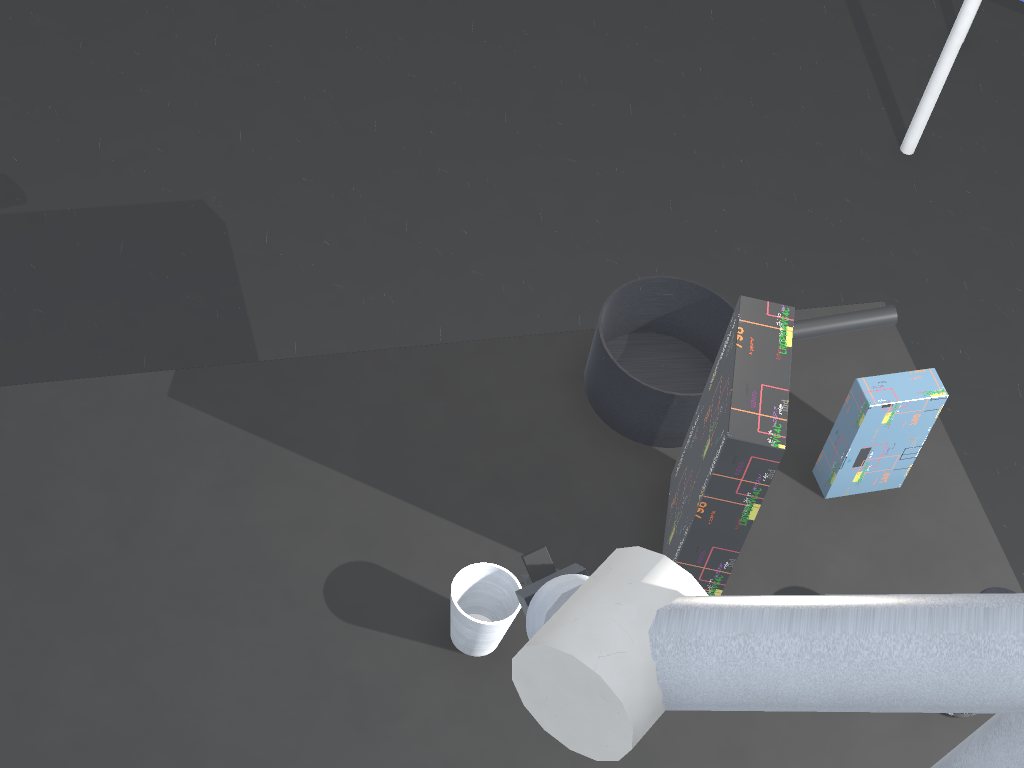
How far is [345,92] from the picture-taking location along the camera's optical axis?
155.28 inches

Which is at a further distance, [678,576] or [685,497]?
[685,497]

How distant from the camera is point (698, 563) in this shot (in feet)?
6.845

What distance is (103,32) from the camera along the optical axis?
393.5 cm

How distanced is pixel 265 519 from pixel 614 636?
83.9cm

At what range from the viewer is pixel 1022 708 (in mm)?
1325

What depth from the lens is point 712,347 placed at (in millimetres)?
2373

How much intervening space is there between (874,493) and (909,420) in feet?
0.420

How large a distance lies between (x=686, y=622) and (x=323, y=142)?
258.3 cm

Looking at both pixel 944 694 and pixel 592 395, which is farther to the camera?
pixel 592 395

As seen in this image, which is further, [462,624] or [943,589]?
[943,589]

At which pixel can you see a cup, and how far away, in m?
(482, 607), 2.110 m

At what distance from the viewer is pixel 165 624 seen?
2053 mm

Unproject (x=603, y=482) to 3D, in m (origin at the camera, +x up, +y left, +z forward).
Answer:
(-0.105, -0.098, 2.255)

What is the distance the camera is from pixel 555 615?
4.614ft

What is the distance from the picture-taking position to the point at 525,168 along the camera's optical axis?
3.898m

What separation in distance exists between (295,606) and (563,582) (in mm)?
619

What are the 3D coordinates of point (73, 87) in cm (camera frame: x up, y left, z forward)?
(53.9, 79.8, 383.1)
